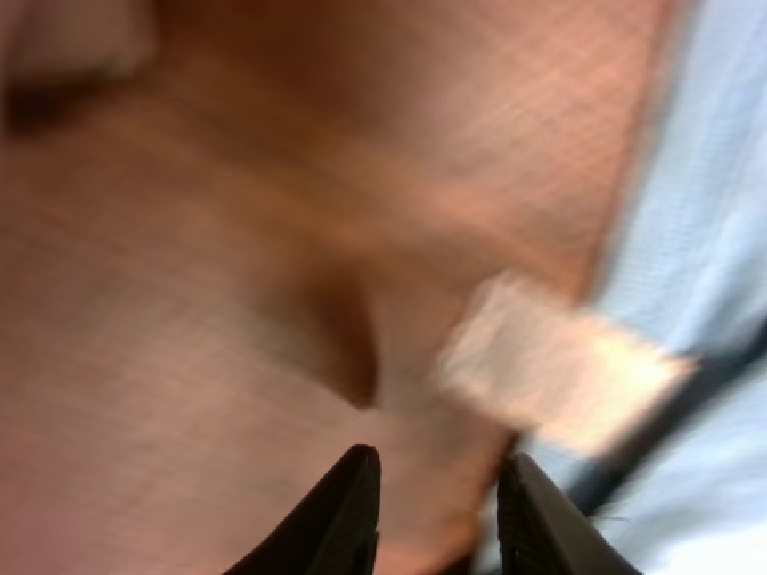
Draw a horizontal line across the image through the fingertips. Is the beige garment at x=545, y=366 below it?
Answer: no
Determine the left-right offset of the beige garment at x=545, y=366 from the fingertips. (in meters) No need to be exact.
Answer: 0.02 meters to the right
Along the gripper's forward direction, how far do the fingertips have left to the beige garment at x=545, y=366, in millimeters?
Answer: 20 millimeters
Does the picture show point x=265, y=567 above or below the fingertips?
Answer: below
